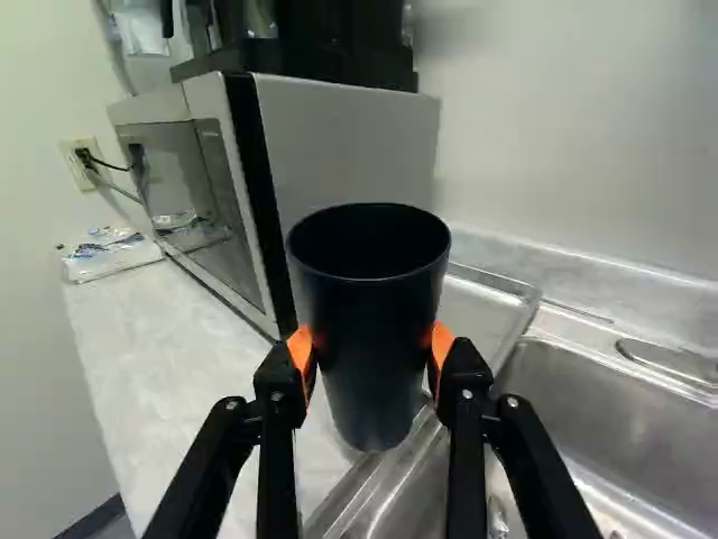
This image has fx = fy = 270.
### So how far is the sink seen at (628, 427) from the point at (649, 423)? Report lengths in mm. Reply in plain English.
Roughly 24 millimetres.

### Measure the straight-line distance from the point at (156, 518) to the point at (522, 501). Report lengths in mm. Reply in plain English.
roughly 124 millimetres

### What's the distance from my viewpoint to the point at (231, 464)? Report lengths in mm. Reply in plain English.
I'd say 110 millimetres.

